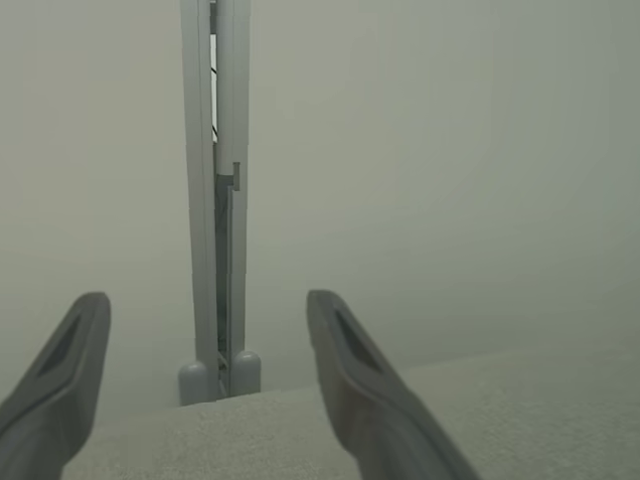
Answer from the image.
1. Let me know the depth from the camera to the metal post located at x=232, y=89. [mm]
~566 mm
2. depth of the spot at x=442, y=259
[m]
~0.752 m
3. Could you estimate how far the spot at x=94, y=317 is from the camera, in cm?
~8.7 cm
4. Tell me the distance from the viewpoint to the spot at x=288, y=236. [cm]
~65.0 cm
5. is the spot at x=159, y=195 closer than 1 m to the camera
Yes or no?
yes
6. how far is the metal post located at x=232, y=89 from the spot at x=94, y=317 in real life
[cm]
~51.8 cm
